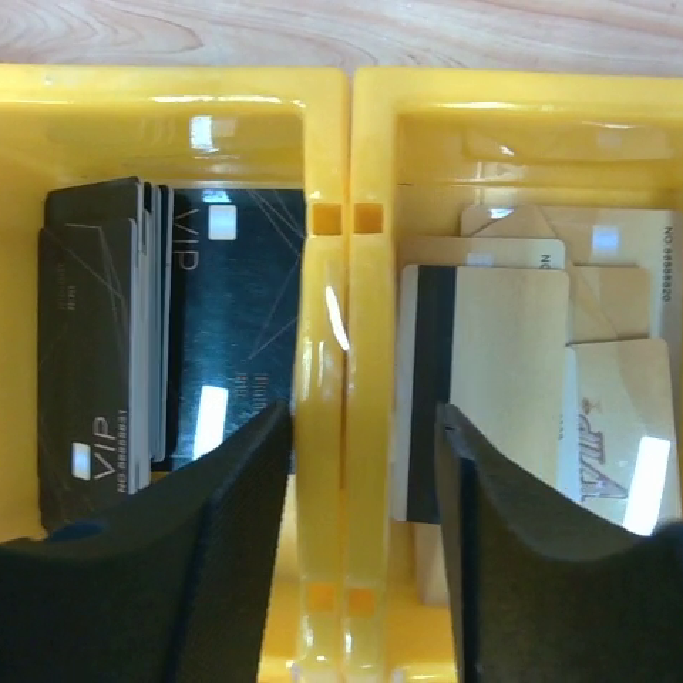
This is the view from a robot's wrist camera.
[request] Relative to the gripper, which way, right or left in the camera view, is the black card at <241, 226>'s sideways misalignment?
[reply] Left
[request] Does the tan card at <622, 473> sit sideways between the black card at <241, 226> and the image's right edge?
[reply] Yes
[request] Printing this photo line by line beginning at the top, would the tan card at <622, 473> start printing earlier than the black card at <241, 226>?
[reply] No
